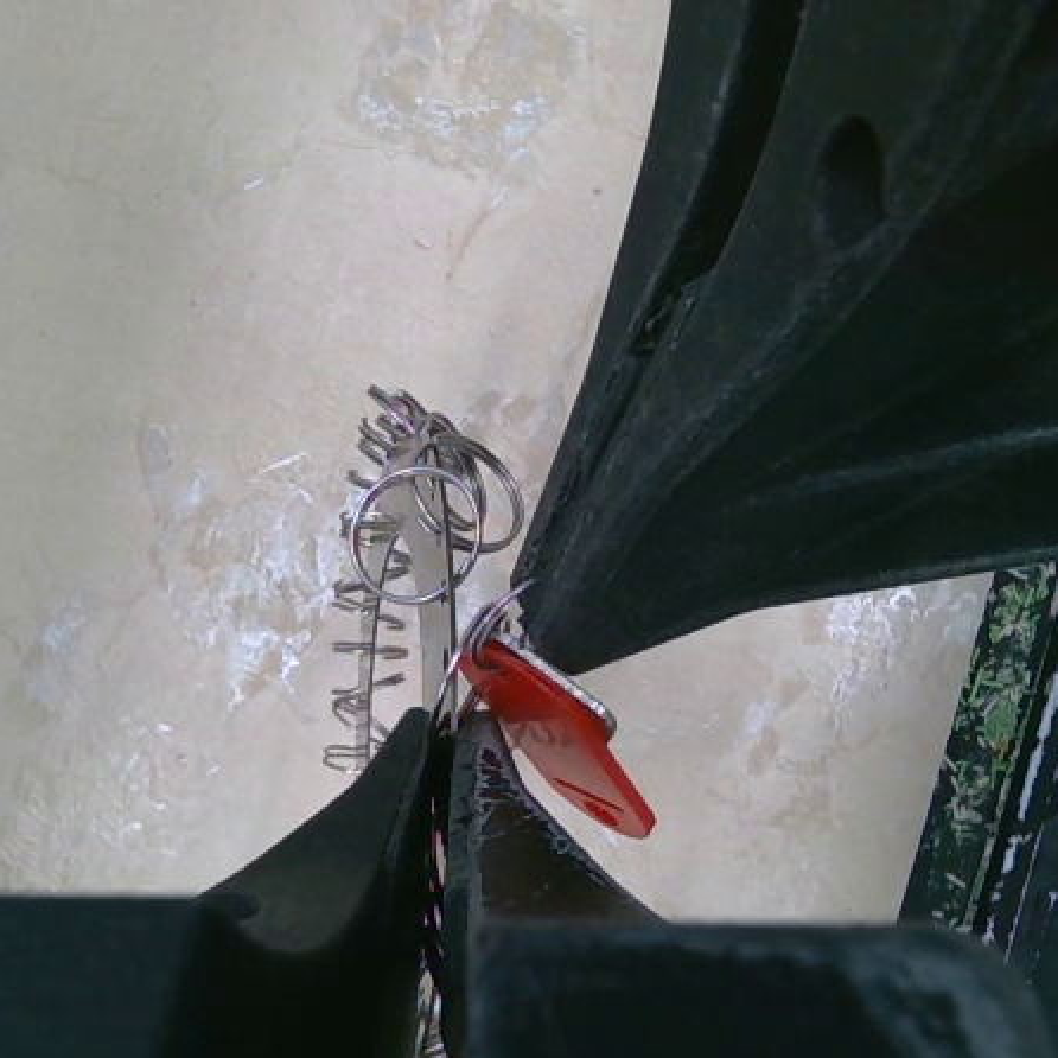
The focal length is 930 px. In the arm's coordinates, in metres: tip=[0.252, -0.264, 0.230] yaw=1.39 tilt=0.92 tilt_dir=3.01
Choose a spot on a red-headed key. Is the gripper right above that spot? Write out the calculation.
Red-headed key: at (556, 724)
Spot straight below the gripper: (513, 690)
Offset right in the picture ≈ 0.017 m
Offset up in the picture ≈ 0.002 m
Picture right, in the arm's axes = (cos(yaw), sin(yaw)) = (cos(1.39), sin(1.39)) = (0.180, 0.984)
Picture up, in the arm's axes = (-sin(yaw), cos(yaw)) = (-0.984, 0.180)
Move = offset right × picture right + offset up × picture up = 0.017 × (0.180, 0.984) + 0.002 × (-0.984, 0.180) = (0.001, 0.017) m
New position = tip + move = (0.252, -0.264) + (0.001, 0.017) = (0.253, -0.247) m
Length of the move = √(0.001² + 0.017²) = 0.017 m
Lined up (within 0.02 m)? 0.017 < 0.02, so yes
